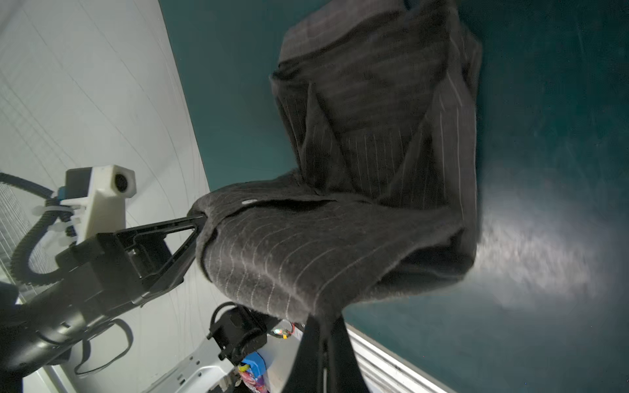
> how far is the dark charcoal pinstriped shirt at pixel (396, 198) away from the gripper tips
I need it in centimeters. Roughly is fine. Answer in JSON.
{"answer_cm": 16}
